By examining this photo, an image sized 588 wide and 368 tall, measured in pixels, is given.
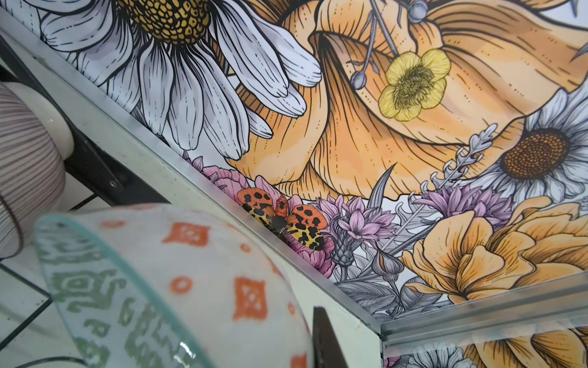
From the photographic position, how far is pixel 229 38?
0.229 m

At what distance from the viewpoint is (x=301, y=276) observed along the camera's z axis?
0.339 metres

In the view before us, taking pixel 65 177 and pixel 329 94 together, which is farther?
pixel 329 94

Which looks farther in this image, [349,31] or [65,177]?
[349,31]

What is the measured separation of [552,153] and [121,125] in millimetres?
474

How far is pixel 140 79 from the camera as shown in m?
0.274

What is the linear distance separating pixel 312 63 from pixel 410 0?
0.091 metres

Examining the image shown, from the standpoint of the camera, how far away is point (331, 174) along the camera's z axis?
11.34 inches

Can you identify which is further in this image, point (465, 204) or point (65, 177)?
point (465, 204)

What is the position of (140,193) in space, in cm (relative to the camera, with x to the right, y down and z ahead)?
(-12.2, 0.7, 18.6)

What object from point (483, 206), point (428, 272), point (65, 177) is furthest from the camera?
point (428, 272)

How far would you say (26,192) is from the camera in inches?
4.62

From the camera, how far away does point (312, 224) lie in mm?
342

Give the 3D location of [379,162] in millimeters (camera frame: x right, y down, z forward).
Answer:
(100, -22, 265)

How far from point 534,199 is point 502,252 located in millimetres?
84

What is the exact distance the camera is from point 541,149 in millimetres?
221

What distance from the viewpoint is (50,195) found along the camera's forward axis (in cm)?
13.0

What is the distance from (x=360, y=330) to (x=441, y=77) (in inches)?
13.82

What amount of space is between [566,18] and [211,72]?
1.002 feet

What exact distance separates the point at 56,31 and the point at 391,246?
18.76 inches

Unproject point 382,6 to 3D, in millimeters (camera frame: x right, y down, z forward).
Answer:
(73, -137, 191)

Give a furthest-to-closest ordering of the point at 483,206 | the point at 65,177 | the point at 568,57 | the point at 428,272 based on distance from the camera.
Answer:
1. the point at 428,272
2. the point at 483,206
3. the point at 568,57
4. the point at 65,177

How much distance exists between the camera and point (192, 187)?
0.292 m
